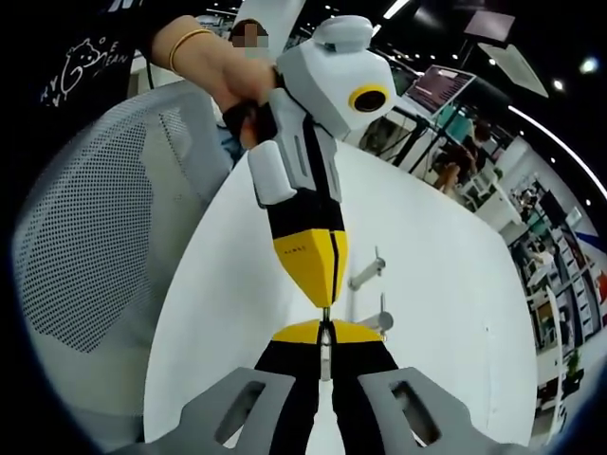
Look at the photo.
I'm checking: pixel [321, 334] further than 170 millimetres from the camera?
no
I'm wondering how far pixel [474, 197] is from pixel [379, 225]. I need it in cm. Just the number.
374.5
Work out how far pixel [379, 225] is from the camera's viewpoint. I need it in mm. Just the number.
351
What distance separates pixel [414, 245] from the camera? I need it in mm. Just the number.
356
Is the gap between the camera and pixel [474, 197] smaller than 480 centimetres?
yes
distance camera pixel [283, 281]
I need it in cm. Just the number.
22.5
